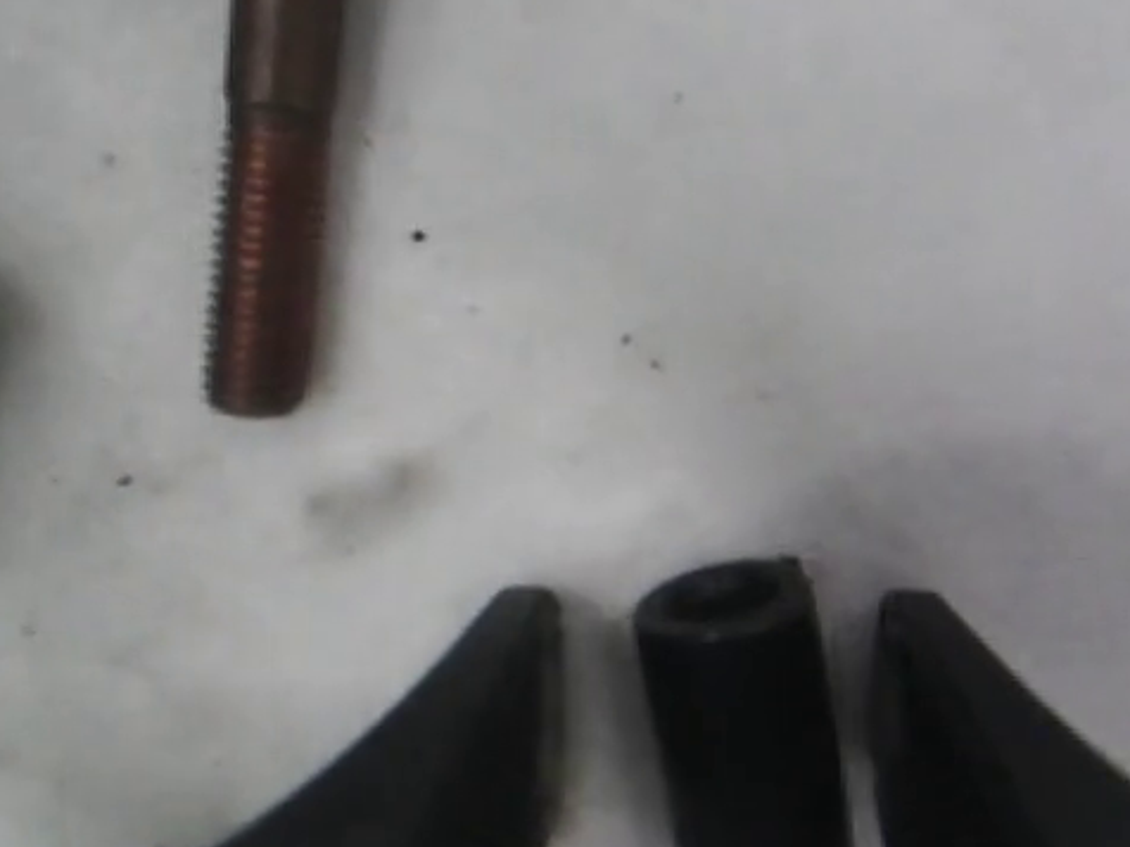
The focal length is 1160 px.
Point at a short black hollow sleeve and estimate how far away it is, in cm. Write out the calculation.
Pixel: (746, 760)
Opposite edges: (665, 775), (838, 745)
Apparent size = sqrt((838 - 665)^2 + (775 - 745)^2) = 176 px
True size: about 1.7 cm
Distance from the camera = focal length * true size / apparent size = 1160 * 1.7 / 176 = 11.2 cm
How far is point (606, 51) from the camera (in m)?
0.116
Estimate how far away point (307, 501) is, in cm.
12.1
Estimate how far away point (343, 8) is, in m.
0.114
